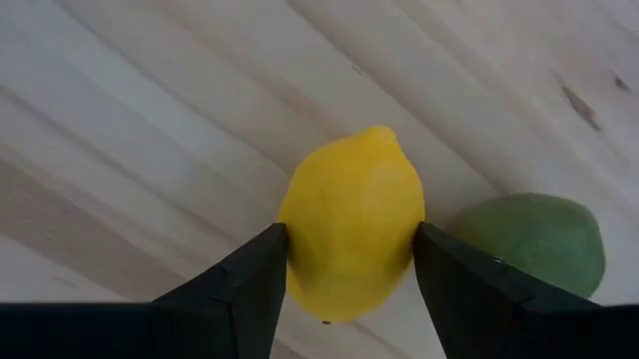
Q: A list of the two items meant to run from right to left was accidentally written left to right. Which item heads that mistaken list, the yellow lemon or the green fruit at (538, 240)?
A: the yellow lemon
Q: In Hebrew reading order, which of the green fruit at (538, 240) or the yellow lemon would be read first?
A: the green fruit
